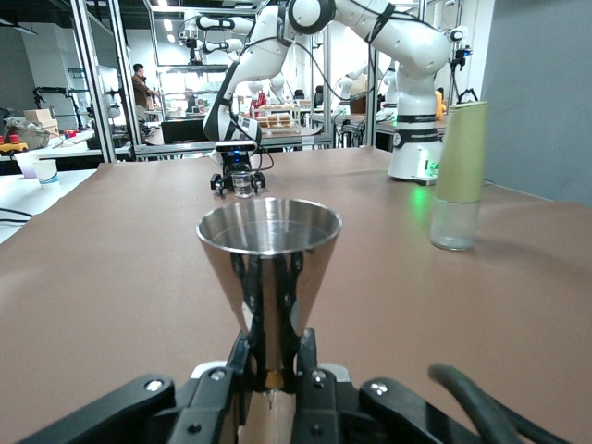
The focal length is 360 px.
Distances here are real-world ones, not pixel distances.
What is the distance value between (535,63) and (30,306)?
6.149 ft

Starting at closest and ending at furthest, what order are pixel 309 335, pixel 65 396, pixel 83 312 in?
1. pixel 309 335
2. pixel 65 396
3. pixel 83 312

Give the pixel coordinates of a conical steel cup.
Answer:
(270, 249)

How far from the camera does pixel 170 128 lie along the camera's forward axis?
2.047 metres

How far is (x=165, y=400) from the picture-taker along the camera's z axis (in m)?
0.109

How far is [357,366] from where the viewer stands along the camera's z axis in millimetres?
356

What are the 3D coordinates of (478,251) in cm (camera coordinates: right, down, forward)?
(30.2, 4.2, 59.9)

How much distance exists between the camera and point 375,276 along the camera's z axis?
53.1 centimetres

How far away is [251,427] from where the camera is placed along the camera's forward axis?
139mm

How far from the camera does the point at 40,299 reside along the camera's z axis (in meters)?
0.493

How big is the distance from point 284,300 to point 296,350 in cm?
3.1

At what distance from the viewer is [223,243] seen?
0.125 meters

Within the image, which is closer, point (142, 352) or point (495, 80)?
point (142, 352)

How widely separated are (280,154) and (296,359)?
1.468 m

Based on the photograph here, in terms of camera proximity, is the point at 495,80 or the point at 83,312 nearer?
the point at 83,312

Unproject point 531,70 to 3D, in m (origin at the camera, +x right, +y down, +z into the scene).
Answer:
(0.993, -0.663, 1.517)

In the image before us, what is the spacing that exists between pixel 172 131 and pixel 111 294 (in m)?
1.751

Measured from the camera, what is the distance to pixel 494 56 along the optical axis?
5.583 ft
